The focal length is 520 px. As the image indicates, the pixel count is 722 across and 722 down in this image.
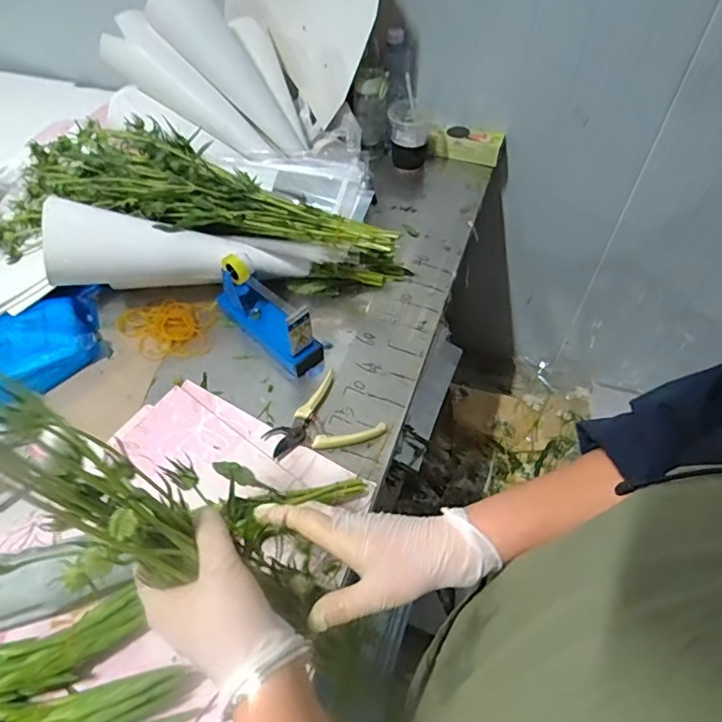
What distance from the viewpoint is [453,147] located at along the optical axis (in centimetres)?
100.2

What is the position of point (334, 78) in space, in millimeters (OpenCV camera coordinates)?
(-49, -525, 964)

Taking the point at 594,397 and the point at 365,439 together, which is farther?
the point at 594,397

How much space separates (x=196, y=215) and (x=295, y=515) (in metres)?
0.56

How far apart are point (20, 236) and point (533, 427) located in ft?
3.92

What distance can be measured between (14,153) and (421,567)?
1205 millimetres

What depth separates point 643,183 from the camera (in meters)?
0.99

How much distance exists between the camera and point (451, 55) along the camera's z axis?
3.057ft

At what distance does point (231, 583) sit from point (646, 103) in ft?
3.02

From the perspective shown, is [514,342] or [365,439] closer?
[365,439]

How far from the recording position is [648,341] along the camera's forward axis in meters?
1.27

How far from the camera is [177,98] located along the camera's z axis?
0.93m

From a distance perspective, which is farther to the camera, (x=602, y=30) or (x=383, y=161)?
(x=383, y=161)

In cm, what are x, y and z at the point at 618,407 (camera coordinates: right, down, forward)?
(67.6, 12.1, 136.0)

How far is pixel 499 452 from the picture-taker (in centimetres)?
133.3

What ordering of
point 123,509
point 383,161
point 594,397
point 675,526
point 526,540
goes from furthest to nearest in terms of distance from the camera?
point 594,397
point 383,161
point 526,540
point 123,509
point 675,526

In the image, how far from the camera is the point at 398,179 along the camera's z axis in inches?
40.16

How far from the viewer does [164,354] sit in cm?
81.1

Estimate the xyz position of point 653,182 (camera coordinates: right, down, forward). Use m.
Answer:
(0.551, -0.337, 0.978)

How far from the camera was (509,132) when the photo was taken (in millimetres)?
1002

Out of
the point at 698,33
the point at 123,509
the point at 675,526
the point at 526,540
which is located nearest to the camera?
the point at 675,526

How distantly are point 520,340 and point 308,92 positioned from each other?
795mm

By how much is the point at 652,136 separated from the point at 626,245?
0.942 ft
